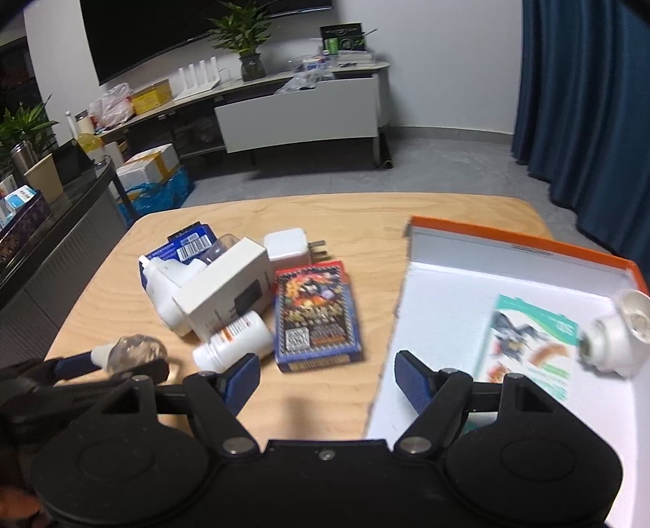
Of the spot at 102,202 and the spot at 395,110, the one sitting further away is the spot at 395,110.
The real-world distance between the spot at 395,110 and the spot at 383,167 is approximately 42.6 cm.
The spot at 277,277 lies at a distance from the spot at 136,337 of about 12.4 cm.
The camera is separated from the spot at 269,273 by 23.1 cm.
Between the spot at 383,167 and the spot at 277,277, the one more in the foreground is the spot at 277,277.
